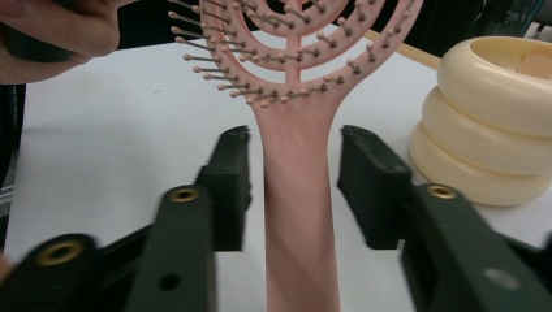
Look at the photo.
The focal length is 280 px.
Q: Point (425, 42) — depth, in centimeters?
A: Around 129.3 cm.
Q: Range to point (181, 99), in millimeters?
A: Around 325 mm.
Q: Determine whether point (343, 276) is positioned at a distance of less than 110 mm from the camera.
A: No.
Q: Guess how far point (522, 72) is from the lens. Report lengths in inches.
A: Around 8.8 in.
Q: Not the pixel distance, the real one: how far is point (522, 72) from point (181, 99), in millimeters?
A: Around 320 mm.
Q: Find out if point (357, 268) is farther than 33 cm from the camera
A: No.
